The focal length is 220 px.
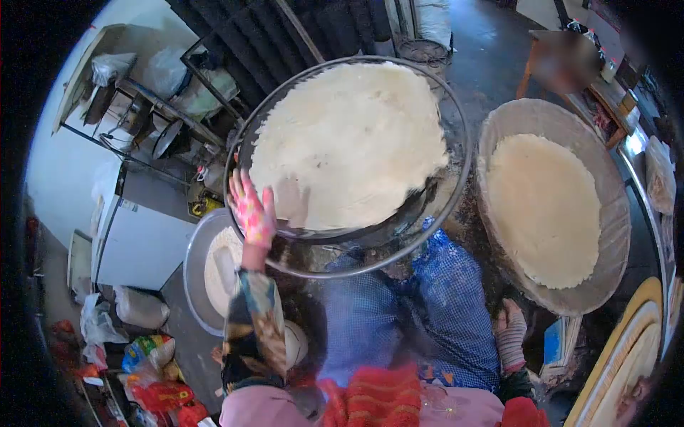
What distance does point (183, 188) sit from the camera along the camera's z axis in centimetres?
105.9

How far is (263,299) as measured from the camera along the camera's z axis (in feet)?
1.12

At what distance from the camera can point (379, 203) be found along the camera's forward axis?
1.563ft

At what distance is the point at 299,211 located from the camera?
0.52 meters

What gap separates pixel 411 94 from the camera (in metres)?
0.52

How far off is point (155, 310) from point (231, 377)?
6.132 ft

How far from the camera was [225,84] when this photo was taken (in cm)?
96.7

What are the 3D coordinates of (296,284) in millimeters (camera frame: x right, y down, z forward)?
(-299, 278, 1021)

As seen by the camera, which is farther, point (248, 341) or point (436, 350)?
point (436, 350)

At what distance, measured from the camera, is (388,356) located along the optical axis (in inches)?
16.01

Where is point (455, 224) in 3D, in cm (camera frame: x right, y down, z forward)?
(43.7, -1.4, 90.6)

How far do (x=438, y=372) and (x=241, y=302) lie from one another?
374 millimetres

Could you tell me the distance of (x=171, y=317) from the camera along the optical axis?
1242 millimetres

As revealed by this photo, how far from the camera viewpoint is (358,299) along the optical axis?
516 millimetres

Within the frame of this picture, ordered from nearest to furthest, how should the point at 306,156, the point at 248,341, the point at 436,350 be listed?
the point at 248,341, the point at 436,350, the point at 306,156

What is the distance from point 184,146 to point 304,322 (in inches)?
51.70

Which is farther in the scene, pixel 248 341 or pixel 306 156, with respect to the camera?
pixel 306 156

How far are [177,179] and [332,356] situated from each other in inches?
54.90

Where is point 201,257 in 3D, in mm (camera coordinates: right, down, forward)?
(-760, 149, 872)

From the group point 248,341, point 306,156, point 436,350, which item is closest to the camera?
point 248,341

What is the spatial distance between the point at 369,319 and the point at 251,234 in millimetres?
326

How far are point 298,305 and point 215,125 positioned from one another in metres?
1.18
